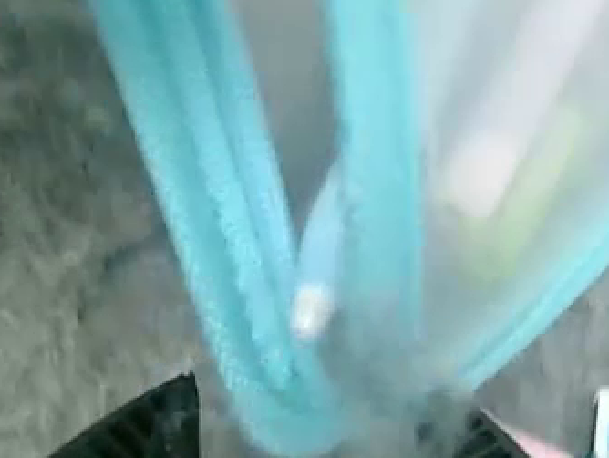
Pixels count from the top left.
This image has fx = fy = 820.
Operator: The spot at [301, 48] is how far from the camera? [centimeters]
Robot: 16.7 cm
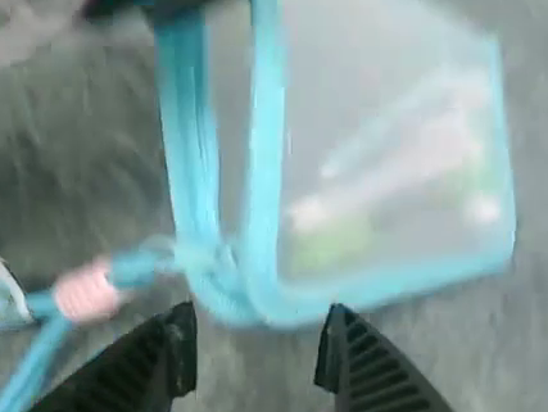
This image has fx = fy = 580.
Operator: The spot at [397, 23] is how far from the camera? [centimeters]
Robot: 30.9 cm
